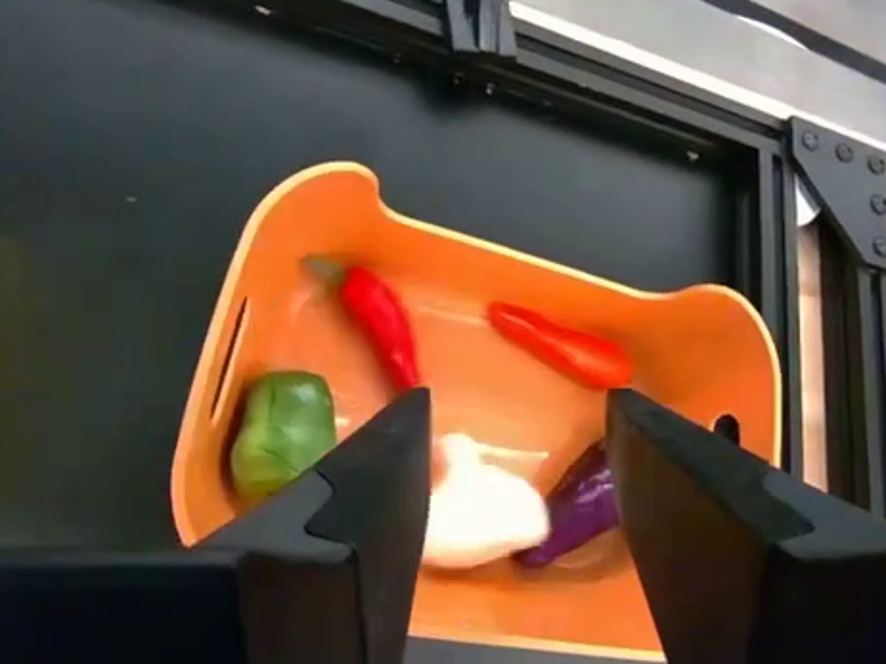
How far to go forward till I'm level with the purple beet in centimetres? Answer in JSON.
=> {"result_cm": 6.4}
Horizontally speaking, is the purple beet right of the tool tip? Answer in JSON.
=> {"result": true}
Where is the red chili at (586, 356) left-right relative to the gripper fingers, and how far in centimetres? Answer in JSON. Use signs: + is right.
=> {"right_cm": 2.7}
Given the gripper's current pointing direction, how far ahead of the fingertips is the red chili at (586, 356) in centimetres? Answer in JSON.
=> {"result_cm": 10.1}
